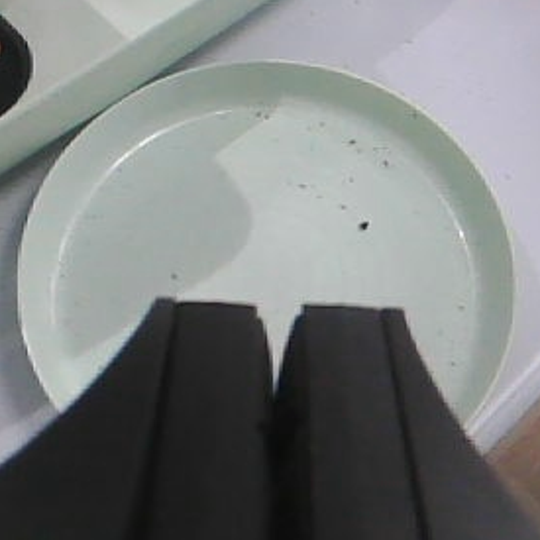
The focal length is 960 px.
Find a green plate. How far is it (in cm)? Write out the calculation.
Location: (275, 187)
Edges: (27, 229), (510, 248)
Apparent size = sqrt((510 - 27)^2 + (248 - 229)^2) = 483 px
Physical size: about 18.2 cm
Depth = focal length * physical size / apparent size = 960 * 18.2 / 483 = 36.2 cm
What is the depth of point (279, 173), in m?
0.40
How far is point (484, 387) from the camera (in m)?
0.34
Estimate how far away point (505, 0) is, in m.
0.46
